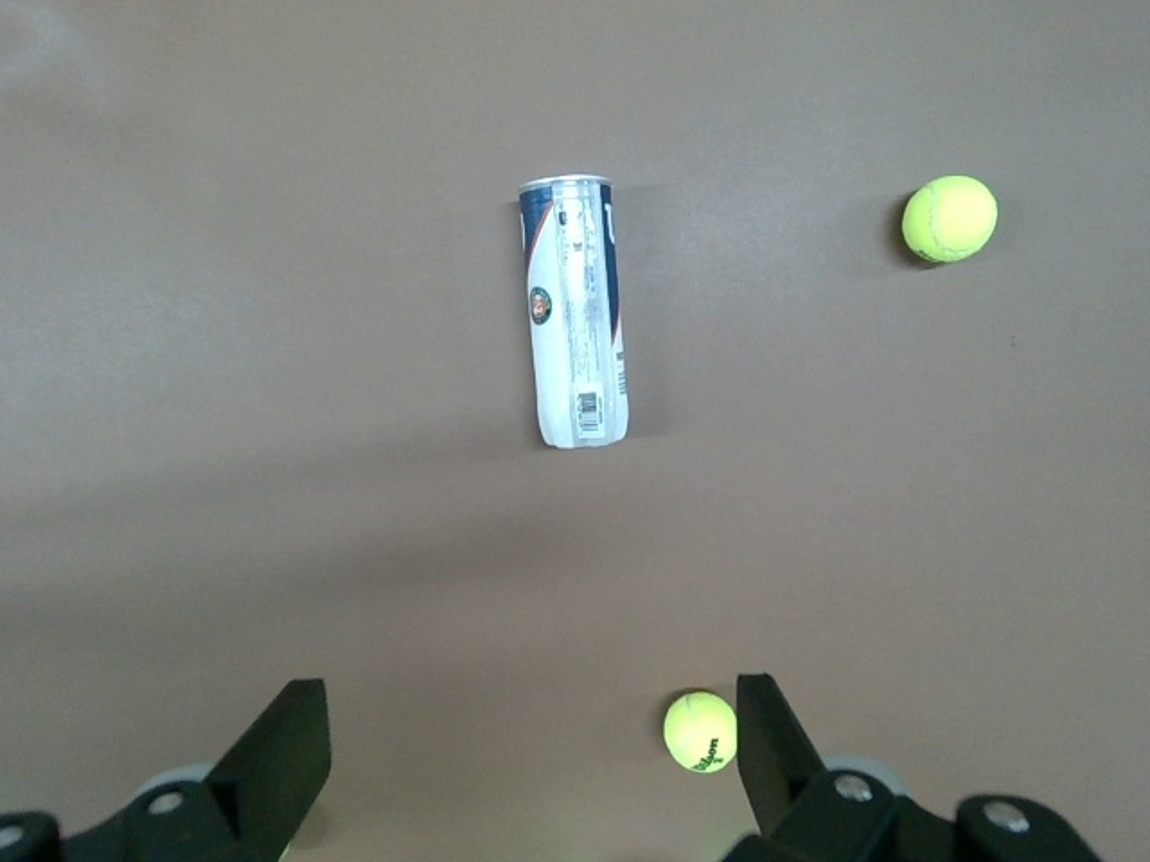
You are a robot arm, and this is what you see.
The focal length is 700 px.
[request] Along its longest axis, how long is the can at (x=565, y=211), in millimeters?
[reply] Somewhere around 207 millimeters.
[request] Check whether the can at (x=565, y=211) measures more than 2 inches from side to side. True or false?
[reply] True
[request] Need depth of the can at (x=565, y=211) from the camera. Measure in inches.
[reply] Looks like 20.6 inches.
